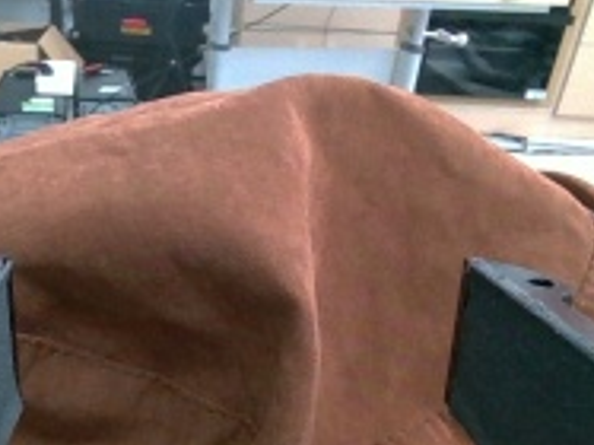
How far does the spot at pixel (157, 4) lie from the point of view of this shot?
around 2881 mm

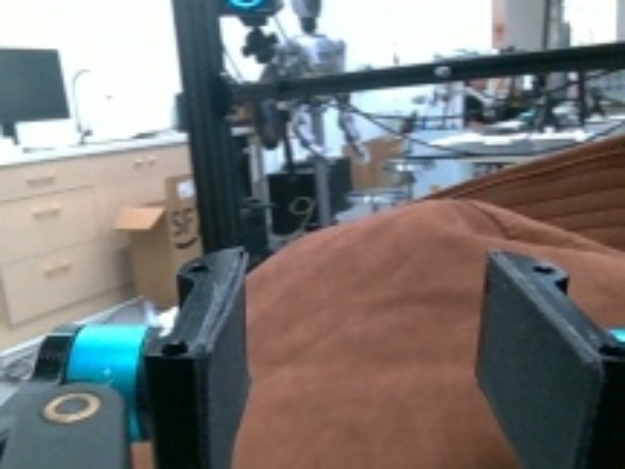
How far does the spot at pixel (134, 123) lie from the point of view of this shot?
around 4133 mm

